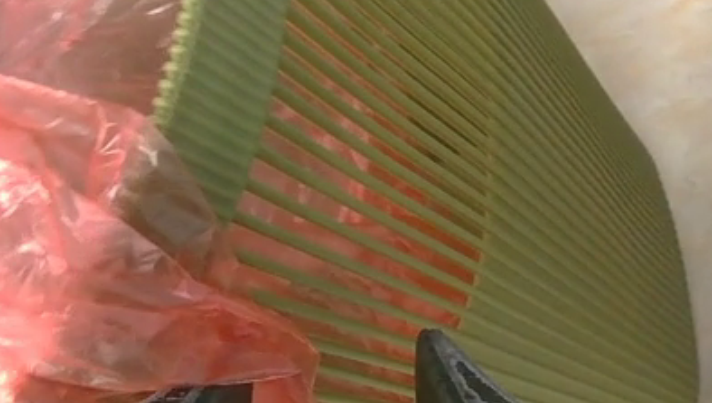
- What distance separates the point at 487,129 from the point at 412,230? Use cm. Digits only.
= 4.9
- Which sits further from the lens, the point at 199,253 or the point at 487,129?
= point at 487,129
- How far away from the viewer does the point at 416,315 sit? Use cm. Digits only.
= 17.1
